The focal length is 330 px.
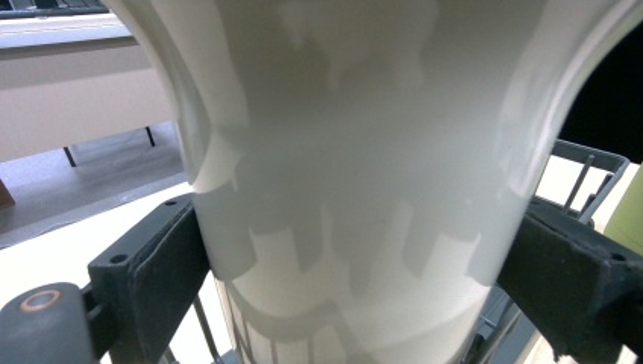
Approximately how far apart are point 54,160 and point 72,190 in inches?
17.28

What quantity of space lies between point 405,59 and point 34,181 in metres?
2.18

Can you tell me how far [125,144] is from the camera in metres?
2.01

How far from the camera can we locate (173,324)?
0.07 meters

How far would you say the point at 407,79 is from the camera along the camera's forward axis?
4.2 cm

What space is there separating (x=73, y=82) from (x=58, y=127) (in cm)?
18.1

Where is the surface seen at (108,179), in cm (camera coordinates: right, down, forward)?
(-109.1, -1.3, 167.3)

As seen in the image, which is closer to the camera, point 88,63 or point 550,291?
point 550,291

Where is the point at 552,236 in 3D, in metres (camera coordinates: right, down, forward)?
(0.049, 0.011, 0.069)

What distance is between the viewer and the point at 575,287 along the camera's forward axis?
6.5cm

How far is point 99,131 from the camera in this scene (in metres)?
1.32

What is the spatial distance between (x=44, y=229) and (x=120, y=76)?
2.307ft

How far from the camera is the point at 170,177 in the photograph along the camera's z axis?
66.59 inches

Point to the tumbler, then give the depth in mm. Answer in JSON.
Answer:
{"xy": [357, 175], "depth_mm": 49}

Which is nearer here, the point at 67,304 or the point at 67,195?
the point at 67,304

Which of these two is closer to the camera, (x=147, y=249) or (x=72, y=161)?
(x=147, y=249)

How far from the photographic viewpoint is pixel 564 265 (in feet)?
0.22

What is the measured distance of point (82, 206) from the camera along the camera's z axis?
147.4cm
